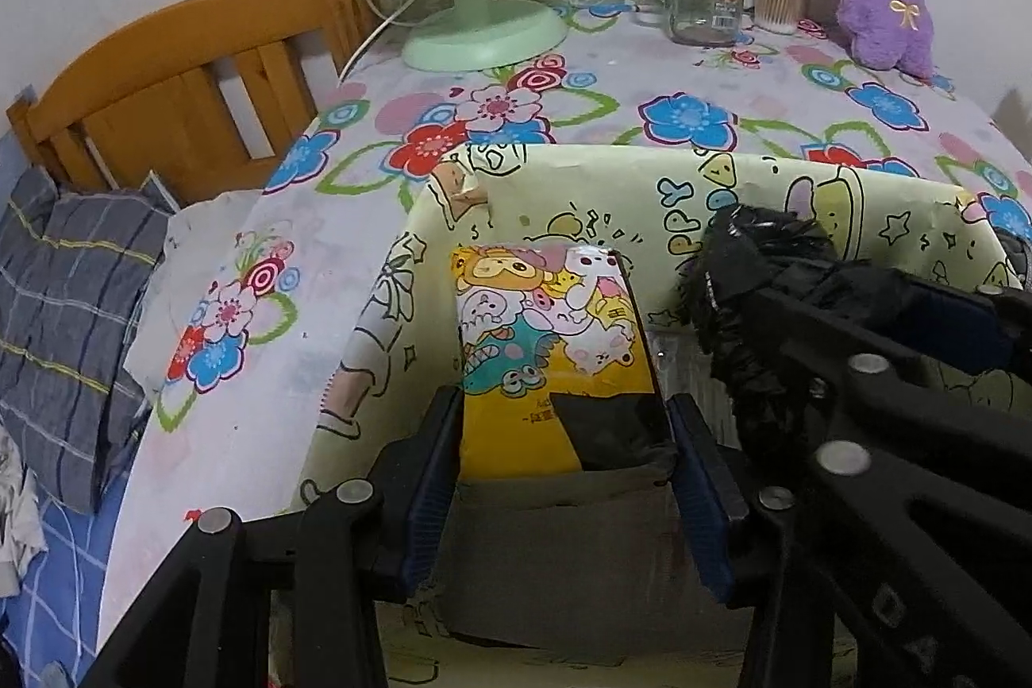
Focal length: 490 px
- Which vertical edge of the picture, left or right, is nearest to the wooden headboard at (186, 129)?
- left
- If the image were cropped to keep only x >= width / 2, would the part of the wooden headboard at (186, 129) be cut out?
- yes
